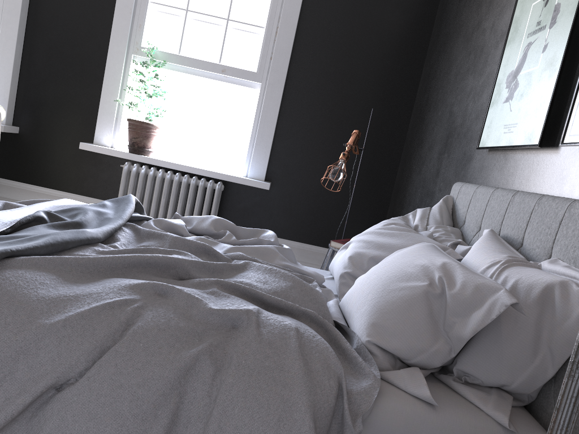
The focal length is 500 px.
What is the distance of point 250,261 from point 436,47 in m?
3.66

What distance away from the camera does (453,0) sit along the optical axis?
4.66 m

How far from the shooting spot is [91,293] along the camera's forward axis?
1.61 meters

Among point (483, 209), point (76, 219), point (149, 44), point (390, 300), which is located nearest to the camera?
point (390, 300)

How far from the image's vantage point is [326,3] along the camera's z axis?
5.21 metres

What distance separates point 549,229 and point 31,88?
17.3 ft

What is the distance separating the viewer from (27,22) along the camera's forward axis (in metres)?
5.24

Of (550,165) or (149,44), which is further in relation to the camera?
(149,44)

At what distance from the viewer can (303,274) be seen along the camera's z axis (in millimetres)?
2433

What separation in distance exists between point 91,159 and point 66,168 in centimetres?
30

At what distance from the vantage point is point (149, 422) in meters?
1.37

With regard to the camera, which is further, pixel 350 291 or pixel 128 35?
pixel 128 35

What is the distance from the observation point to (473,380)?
5.58 feet

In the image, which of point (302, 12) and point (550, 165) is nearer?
point (550, 165)

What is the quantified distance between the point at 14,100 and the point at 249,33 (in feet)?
8.53

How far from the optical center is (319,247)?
556cm

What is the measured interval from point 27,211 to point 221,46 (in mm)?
3334

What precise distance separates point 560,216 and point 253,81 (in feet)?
12.9

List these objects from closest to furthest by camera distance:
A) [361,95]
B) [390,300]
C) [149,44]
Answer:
[390,300] < [149,44] < [361,95]

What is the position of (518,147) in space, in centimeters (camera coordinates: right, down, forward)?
(116, -41, 255)

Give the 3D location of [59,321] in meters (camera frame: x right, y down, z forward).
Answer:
(-0.67, 0.28, 1.45)

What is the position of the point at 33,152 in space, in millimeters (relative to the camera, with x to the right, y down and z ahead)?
(-2770, -810, 5428)

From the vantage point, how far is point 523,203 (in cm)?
216
